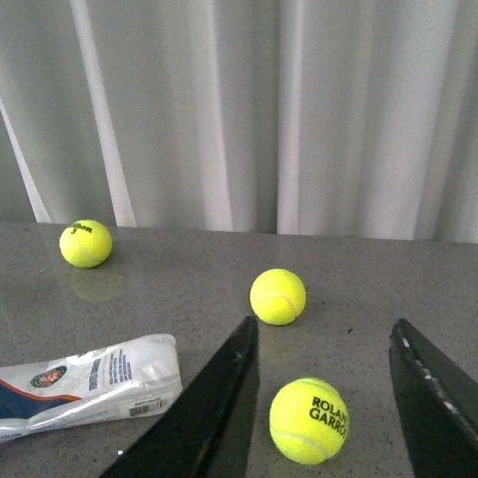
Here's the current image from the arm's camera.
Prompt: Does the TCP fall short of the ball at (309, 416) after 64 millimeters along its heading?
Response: Yep

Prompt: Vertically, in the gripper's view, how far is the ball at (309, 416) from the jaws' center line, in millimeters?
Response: Down: 218 millimeters

